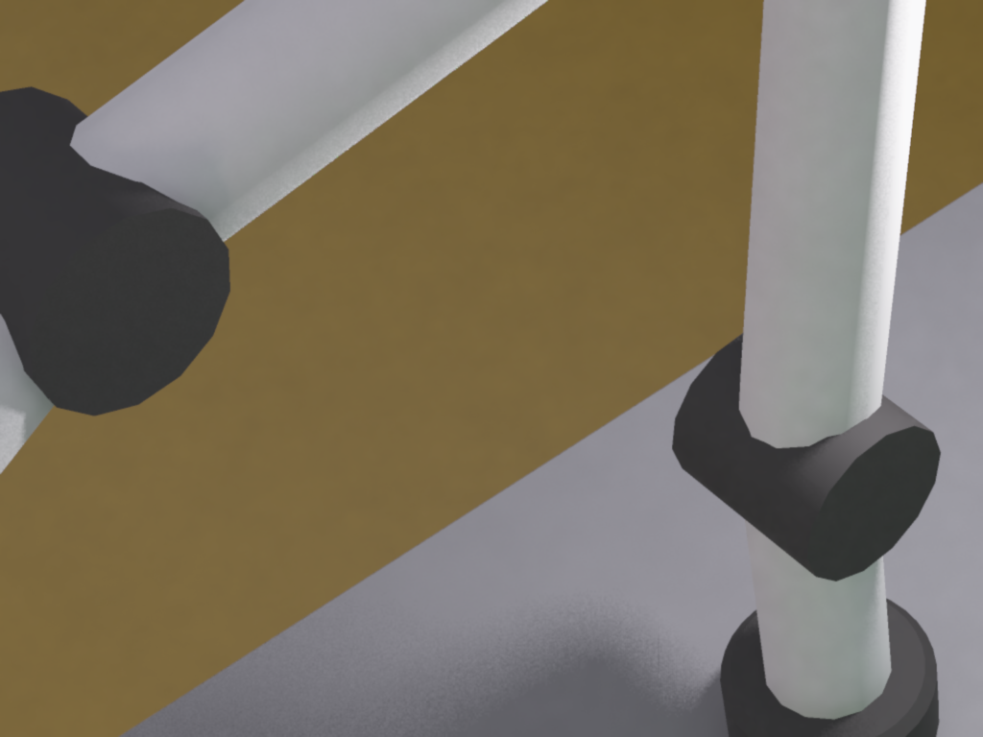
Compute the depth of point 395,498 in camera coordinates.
The depth is 211 centimetres.
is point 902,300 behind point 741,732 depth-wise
yes
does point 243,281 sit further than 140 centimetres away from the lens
yes
